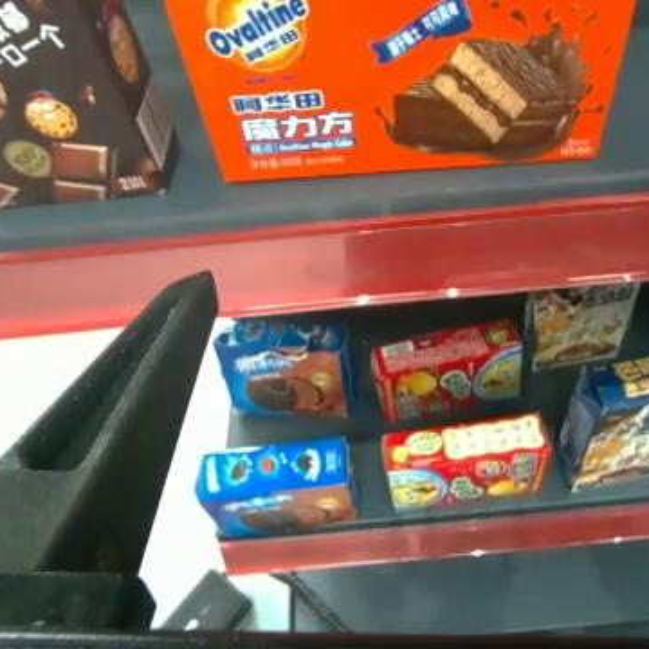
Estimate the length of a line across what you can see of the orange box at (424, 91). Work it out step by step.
Physical size ≈ 14.4 cm
Edge pixels: (195, 91), (612, 91)
Apparent size = 612 - 195 = 417 px
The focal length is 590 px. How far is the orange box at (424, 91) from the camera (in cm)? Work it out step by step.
Depth = focal length * physical size / apparent size = 590 * 14.4 / 417 = 20.4 cm
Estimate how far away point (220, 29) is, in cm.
18.2
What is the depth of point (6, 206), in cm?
22.1
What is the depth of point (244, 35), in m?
0.184
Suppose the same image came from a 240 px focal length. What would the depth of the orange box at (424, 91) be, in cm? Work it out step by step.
Depth = focal length * physical size / apparent size = 240 * 14.4 / 417 = 8.3 cm
